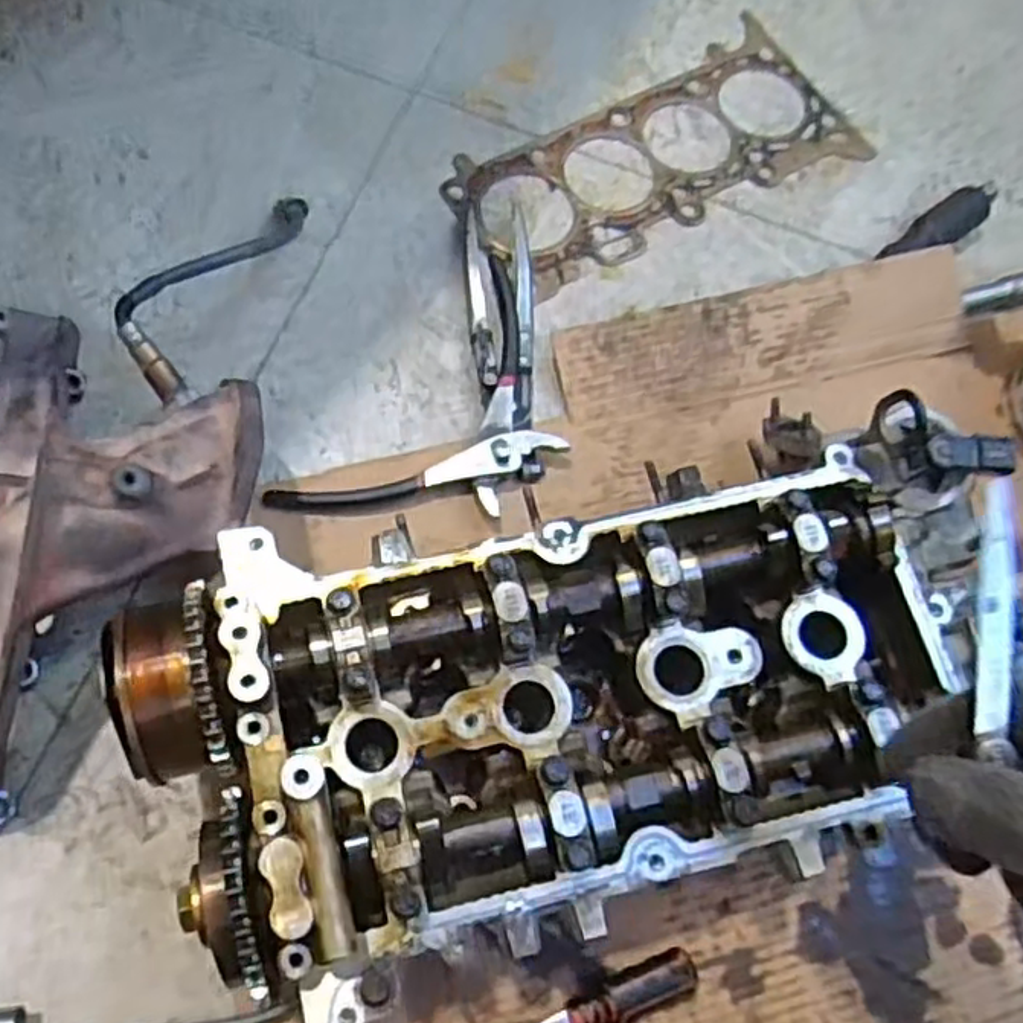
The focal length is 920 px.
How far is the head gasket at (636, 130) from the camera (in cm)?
71.9
